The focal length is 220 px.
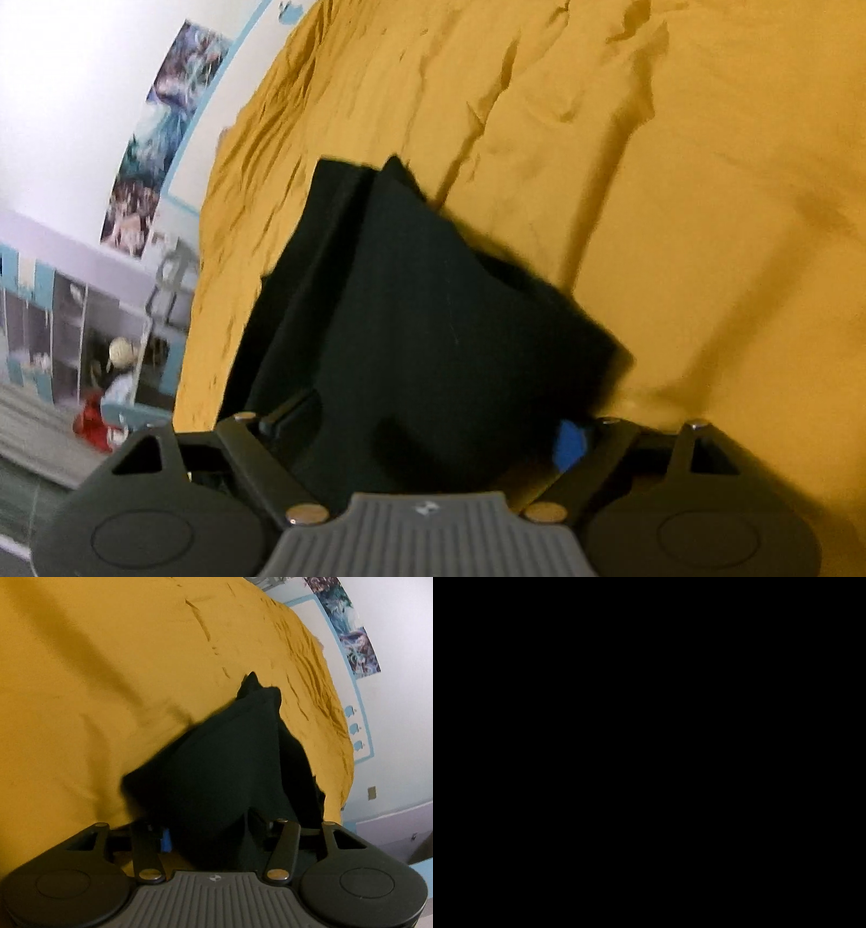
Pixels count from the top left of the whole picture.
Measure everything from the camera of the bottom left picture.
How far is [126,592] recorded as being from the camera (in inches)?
4.69

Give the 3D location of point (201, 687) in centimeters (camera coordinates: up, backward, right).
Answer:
(6.0, -19.4, -1.4)

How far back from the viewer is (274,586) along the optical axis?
51.27 inches

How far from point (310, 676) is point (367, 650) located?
75.6 cm

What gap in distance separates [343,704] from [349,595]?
39.31 inches

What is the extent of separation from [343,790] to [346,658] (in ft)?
3.597

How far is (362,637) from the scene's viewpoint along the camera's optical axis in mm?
1325

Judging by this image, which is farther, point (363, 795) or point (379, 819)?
point (363, 795)

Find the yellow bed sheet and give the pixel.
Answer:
(97, 682)

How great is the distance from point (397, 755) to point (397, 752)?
0.108 ft

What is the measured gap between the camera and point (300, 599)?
4.500 ft

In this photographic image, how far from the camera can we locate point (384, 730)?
1554mm

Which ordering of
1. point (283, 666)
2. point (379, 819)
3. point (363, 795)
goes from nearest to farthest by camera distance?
point (283, 666) → point (379, 819) → point (363, 795)

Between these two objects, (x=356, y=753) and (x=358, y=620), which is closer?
(x=358, y=620)

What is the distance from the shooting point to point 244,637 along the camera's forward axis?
0.387m

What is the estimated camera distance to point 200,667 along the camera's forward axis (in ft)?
0.659

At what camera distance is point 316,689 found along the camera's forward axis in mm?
1312

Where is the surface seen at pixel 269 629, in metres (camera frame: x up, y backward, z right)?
(0.514, -0.782, 0.221)
